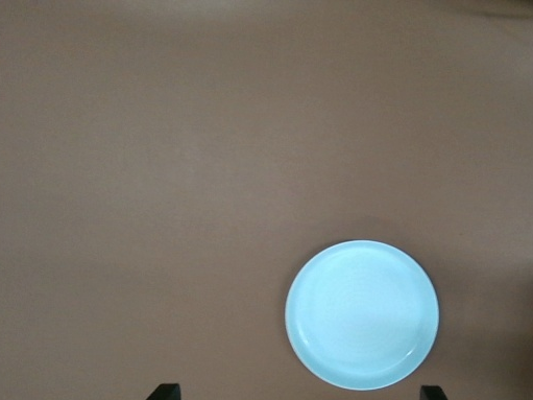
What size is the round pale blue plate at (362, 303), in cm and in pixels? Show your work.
Real size ≈ 18.5 cm
Edge pixels: (309, 262), (414, 368)
Apparent size = √((414 - 309)² + (368 - 262)²) = 149 px
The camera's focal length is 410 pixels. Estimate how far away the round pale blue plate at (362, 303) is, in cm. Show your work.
Depth = focal length × real size / apparent size = 410 × 18.5 / 149 = 50.9 cm
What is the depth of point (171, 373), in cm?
53.0
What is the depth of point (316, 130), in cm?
50.1
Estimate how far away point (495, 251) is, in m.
0.50
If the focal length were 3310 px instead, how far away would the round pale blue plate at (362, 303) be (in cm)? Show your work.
Depth = focal length × real size / apparent size = 3310 × 18.5 / 149 = 411.0 cm
